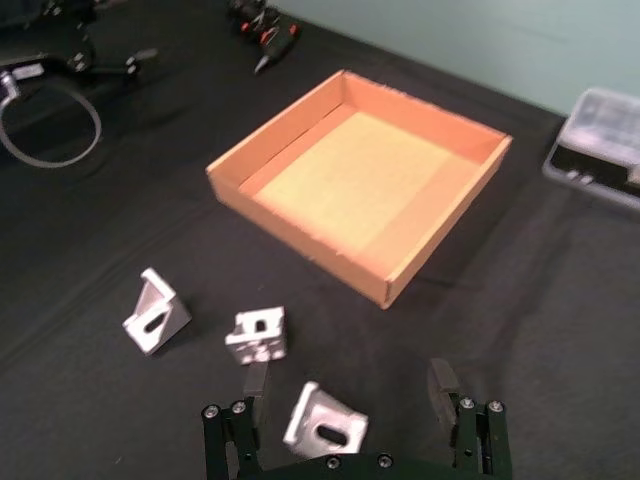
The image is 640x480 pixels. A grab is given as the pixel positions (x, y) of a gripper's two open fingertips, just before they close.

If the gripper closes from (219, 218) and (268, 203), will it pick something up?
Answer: Yes

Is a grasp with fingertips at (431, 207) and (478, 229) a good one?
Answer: Yes

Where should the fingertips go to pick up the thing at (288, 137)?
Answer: [[436, 215], [464, 230]]

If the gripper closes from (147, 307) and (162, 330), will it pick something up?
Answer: No

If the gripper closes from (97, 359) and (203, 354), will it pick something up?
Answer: No

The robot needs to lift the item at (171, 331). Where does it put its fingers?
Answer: [[136, 297], [175, 341]]

